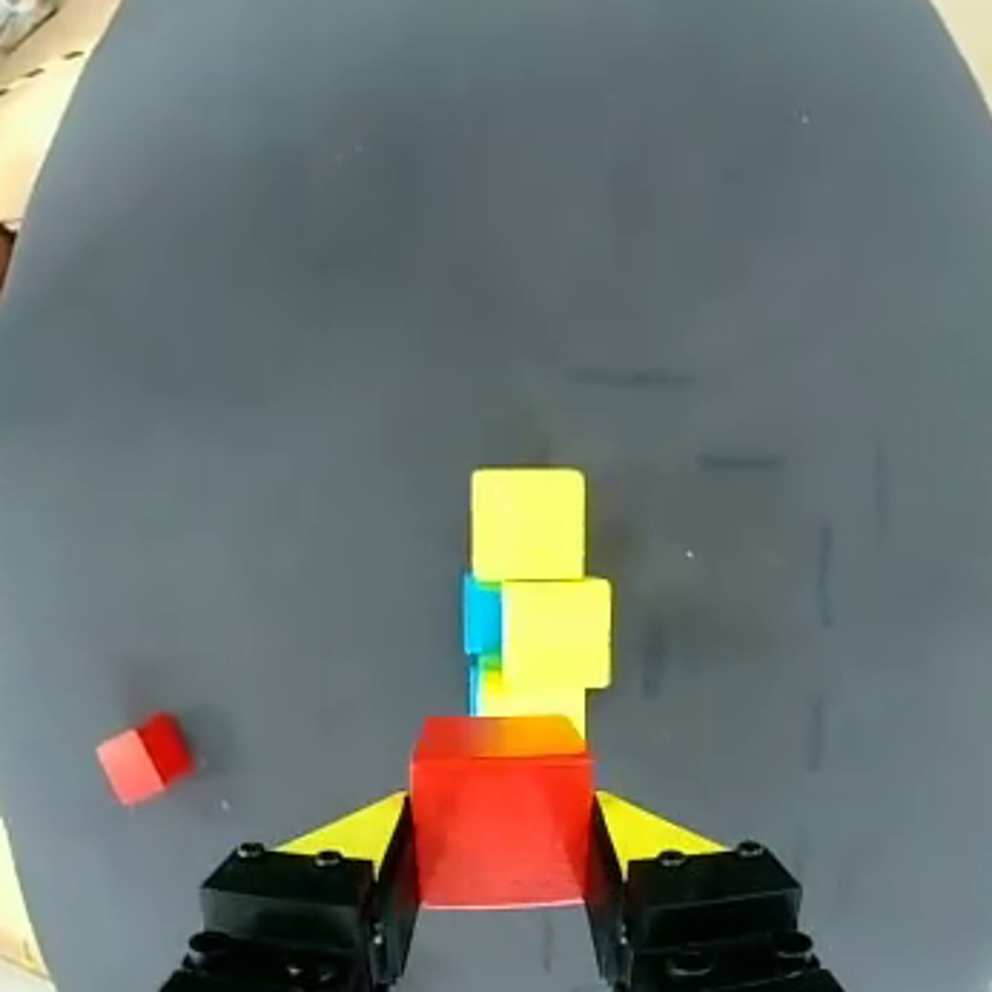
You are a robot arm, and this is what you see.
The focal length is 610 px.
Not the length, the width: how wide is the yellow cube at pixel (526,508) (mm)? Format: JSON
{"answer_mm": 30}
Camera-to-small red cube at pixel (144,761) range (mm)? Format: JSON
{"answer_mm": 223}
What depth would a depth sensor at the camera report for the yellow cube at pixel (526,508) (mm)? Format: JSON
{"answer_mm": 164}
